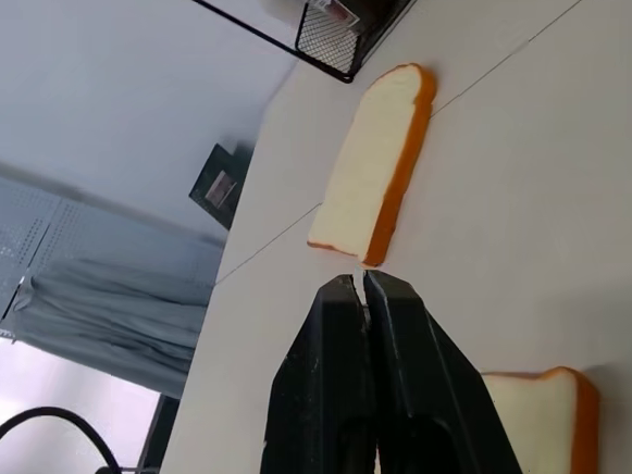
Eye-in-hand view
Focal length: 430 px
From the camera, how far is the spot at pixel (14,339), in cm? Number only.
131.1
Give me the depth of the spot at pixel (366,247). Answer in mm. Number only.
259
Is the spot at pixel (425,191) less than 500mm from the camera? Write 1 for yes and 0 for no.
1
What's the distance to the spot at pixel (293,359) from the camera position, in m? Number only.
0.073
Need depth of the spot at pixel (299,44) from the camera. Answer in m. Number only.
0.423
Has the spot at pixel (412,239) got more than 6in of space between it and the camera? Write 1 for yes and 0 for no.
1
